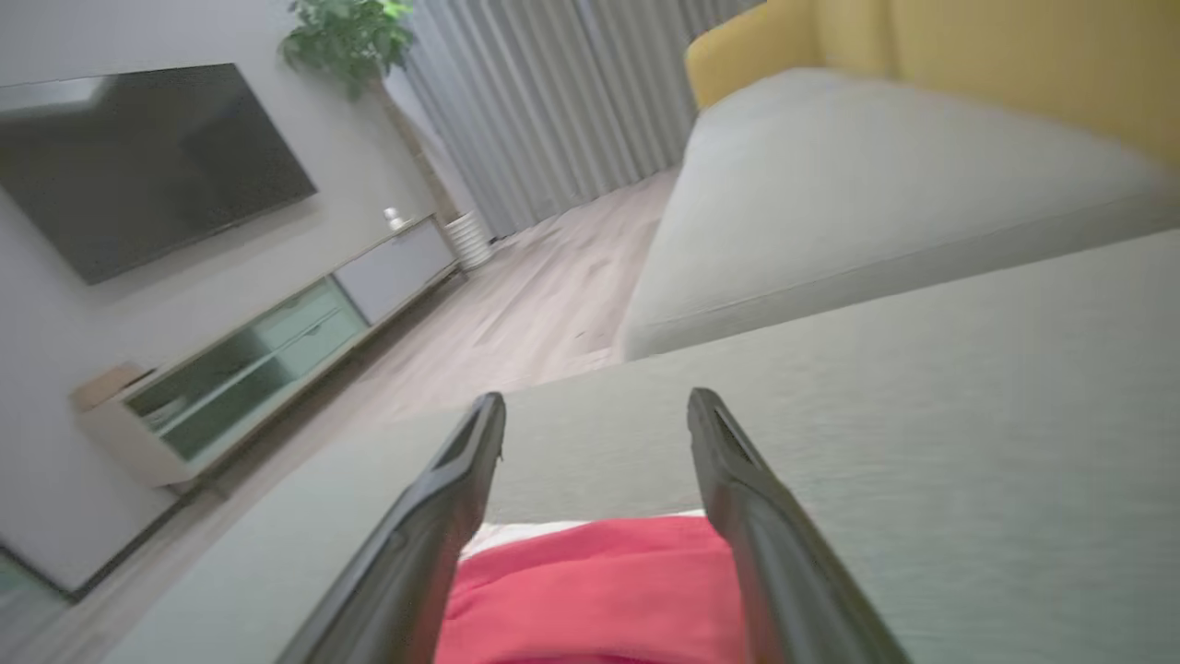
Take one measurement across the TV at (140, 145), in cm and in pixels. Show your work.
Real size: about 75.3 cm
Edge pixels: (111, 75), (182, 247)
Size in pixels = sqrt((182 - 111)^2 + (247 - 75)^2) = 186 px
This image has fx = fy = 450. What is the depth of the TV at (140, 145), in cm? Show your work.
Depth = focal length * real size / size in pixels = 450 * 75.3 / 186 = 182.2 cm
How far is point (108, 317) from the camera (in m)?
1.64
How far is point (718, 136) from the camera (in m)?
1.28
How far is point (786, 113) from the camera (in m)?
1.07
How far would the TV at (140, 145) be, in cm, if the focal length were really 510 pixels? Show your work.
Depth = focal length * real size / size in pixels = 510 * 75.3 / 186 = 206.5 cm
